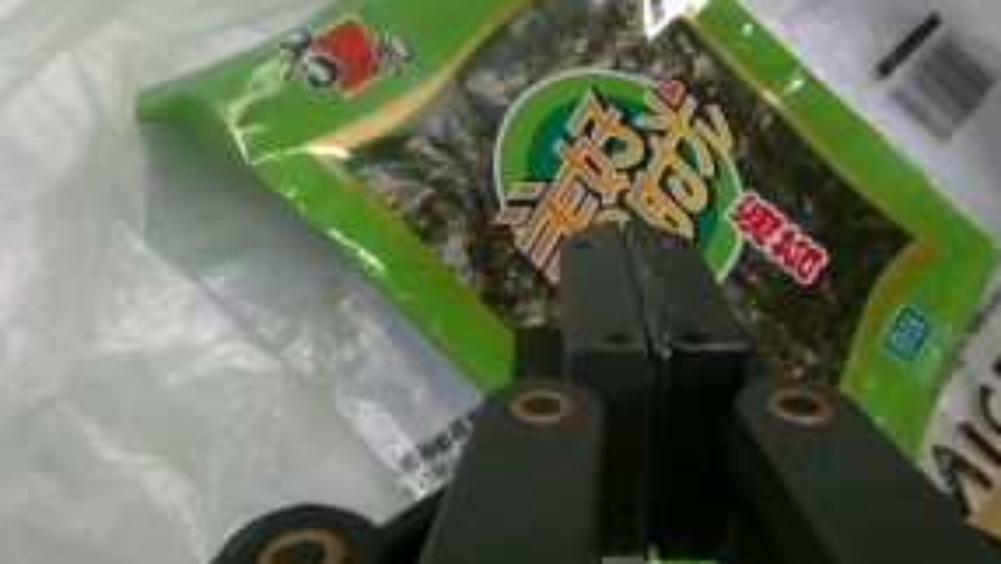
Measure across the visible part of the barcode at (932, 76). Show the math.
Real span: about 2.6 cm
Edge pixels: (900, 44), (969, 114)
Apparent span = sqrt((969 - 900)^2 + (114 - 44)^2) = 98 px
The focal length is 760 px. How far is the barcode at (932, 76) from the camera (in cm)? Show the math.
Depth = focal length * real span / apparent span = 760 * 2.6 / 98 = 20.2 cm
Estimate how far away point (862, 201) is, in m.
0.154
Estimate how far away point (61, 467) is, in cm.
11.7
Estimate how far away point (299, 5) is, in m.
0.161
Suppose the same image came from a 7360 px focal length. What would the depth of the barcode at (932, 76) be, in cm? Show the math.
Depth = focal length * real span / apparent span = 7360 * 2.6 / 98 = 195.3 cm
